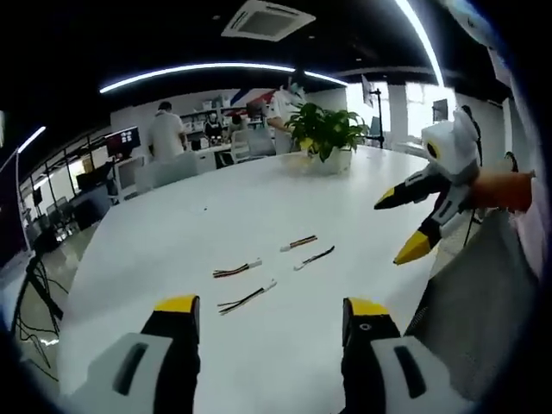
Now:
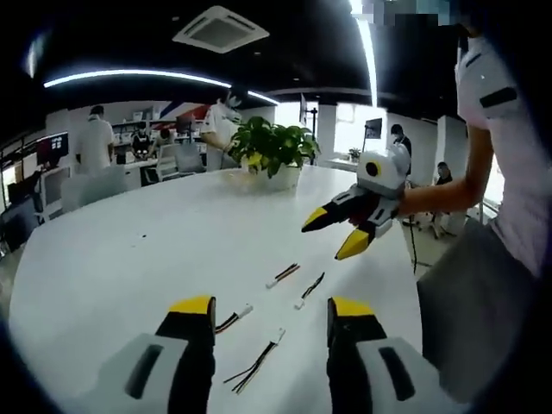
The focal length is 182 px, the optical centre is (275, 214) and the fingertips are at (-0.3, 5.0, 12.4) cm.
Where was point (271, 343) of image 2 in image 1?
[261, 289]
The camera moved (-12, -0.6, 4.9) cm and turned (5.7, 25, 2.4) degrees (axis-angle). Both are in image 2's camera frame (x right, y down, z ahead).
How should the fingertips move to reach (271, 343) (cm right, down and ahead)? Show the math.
Same point in image 1: (261, 289)
Lens distortion: noticeable, but triangulation still works here
With the camera's turn undone = (261, 289) rotated by (-5.7, -25, -2.4) degrees = (174, 327)
Disparity in x = 174 - 271 = -97 px
Pixels from centre = 174 - 275 = -101 px
Depth = (focal length * move right - pixels from centre * move ahead) / disparity = (182 * (-12) - (-101) * 4.9) / (-97) = (-2184 - (-494.9)) / (-97) = -1689.1 / (-97) = 17.4 cm
Right of the camera ≈ -0.4 cm
Down from the camera ≈ 15.2 cm
From the fingertips = (right, down, depth) - fingertips = (-0.4, 15.2, 17.4) - (-0.3, 5.0, 12.4) = (-0.1, 10.2, 5.0) cm
Between the fingers? no
